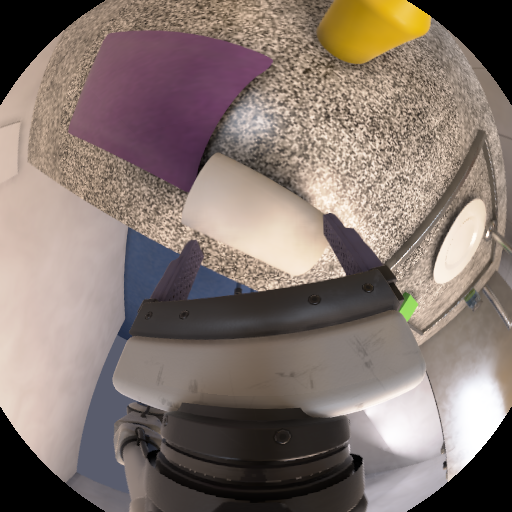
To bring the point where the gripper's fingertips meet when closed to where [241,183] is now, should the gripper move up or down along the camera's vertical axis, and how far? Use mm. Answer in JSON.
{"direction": "up", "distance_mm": 42}

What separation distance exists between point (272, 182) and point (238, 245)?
67mm

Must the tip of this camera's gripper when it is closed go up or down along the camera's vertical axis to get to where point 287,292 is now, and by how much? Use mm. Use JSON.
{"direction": "down", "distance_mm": 31}

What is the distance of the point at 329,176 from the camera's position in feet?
0.62

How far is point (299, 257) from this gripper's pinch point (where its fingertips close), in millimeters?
43

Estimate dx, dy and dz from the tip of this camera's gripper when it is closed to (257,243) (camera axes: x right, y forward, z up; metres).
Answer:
(-0.002, 0.004, -0.006)

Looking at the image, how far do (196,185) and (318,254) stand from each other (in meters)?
0.12

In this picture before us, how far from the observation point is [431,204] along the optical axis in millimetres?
189

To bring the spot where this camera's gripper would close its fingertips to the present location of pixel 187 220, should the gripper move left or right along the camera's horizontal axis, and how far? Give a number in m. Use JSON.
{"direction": "left", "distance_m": 0.063}

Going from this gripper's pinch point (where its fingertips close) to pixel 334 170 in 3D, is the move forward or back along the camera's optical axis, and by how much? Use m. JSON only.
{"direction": "forward", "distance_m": 0.032}

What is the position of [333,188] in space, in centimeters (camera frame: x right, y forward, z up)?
(9.6, 19.7, 8.4)

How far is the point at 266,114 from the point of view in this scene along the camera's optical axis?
15.0 cm

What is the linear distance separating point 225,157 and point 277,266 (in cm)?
11.7

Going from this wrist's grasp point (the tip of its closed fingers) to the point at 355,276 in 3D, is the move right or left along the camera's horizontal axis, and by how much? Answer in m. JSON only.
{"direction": "right", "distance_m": 0.035}

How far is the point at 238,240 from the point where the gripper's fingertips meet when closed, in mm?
19

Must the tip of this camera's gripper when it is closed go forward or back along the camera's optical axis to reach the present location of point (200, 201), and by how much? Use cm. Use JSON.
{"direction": "back", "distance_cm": 1.9}

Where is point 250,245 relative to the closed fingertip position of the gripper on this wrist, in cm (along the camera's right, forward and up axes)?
(-0.8, 0.7, -0.8)

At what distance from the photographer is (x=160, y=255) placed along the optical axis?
1402mm

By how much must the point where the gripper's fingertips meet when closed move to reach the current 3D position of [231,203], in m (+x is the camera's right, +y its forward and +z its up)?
(-0.022, -0.015, 0.024)

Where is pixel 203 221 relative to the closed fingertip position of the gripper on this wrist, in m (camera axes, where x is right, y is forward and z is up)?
(-0.047, -0.007, 0.012)
